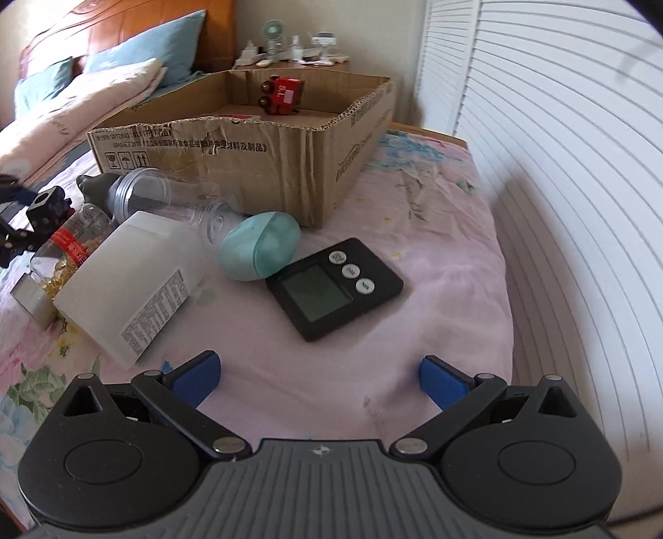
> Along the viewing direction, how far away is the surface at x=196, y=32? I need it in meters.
0.900 meters or so.
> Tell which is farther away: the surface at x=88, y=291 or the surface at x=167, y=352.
The farther one is the surface at x=167, y=352.
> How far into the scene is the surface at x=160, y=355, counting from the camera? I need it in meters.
Somewhere near 0.152 meters.
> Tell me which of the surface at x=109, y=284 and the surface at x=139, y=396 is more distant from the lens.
the surface at x=109, y=284
